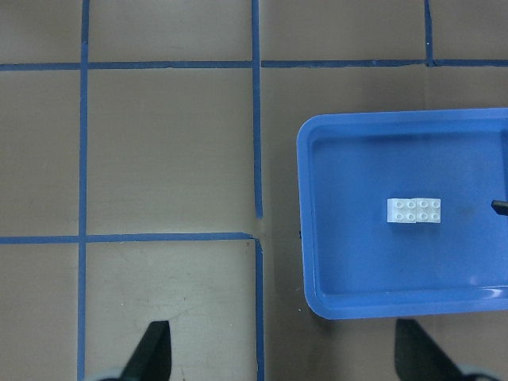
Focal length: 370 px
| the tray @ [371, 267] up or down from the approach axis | down |
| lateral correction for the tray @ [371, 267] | right |
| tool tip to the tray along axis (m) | 0.336 |
